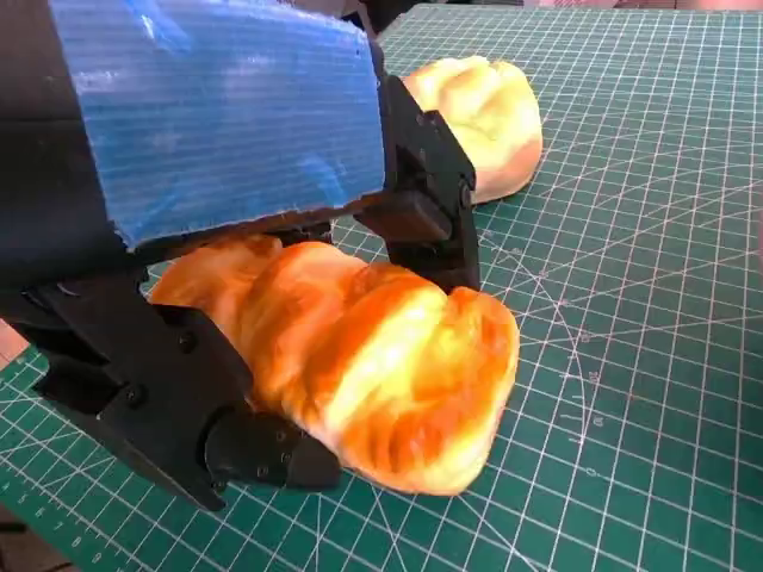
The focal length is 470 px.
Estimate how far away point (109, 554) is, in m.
0.14
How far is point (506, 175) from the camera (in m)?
0.20
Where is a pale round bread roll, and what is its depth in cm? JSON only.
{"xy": [478, 109], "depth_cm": 19.4}
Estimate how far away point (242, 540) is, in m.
0.13
